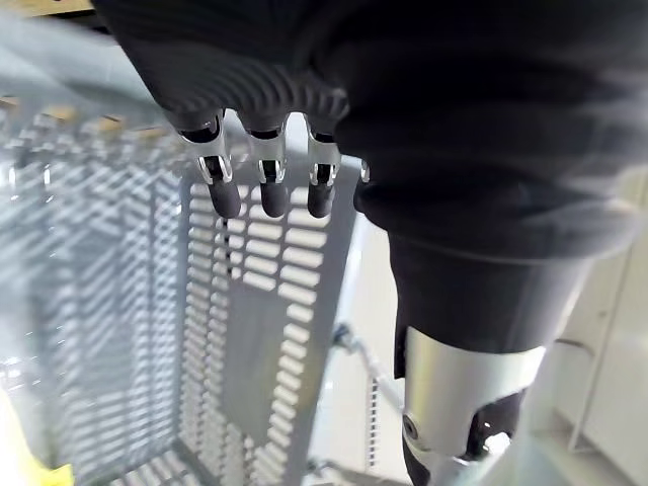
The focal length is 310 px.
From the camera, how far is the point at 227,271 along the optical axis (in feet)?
0.944

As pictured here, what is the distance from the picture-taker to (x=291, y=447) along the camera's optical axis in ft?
0.833

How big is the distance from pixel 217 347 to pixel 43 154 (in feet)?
0.677

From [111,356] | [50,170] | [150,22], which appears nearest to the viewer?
[150,22]

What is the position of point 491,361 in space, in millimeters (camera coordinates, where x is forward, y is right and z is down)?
(65, 34, 23)

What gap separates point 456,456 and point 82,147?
253 millimetres

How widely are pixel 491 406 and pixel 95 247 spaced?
1.008 ft

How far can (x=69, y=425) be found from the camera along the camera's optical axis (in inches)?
11.05

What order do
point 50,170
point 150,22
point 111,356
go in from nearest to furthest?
point 150,22, point 50,170, point 111,356

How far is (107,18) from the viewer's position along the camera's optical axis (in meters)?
0.063

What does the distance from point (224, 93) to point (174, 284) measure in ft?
0.880

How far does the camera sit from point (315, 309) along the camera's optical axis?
23.0cm

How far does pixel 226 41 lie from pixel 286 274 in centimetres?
19.4

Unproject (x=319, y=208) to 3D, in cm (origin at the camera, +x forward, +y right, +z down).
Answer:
(18.8, -0.8, -2.8)

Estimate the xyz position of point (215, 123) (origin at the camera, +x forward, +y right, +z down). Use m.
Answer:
(0.127, -0.049, -0.054)

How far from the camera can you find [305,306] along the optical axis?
237mm

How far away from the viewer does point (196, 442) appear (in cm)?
33.7

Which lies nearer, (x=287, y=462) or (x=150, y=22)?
(x=150, y=22)

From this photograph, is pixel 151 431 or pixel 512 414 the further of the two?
pixel 151 431

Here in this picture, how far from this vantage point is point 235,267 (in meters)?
0.280

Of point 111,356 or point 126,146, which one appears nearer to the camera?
point 126,146

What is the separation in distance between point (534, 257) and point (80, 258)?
0.317 meters

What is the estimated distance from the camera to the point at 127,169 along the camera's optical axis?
0.246m
